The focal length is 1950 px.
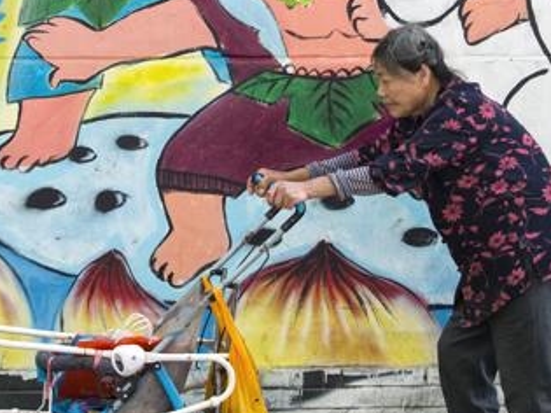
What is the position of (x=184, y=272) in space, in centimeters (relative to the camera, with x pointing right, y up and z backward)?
(-36, -26, -780)

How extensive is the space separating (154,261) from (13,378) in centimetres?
74

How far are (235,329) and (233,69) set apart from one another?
3.95 ft

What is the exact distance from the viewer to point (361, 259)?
7803mm

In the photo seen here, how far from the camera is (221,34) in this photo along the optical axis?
7.71m

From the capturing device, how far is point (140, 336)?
699cm

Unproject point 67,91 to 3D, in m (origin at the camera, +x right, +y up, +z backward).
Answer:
(-0.82, 0.45, -7.73)

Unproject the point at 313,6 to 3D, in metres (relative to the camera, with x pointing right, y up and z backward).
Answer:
(0.15, 0.79, -7.71)

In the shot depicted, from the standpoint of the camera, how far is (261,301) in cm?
784

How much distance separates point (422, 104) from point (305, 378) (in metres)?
1.30

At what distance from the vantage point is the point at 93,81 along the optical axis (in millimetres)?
7721

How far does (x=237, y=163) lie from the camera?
7.76 metres

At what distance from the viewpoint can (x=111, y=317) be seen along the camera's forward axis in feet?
25.7

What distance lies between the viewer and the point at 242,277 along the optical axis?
7.70m

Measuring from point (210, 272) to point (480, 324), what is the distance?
1.02m

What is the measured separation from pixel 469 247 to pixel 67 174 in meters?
1.66

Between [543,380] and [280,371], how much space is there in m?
1.16

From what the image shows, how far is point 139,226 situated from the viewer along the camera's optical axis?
25.5ft
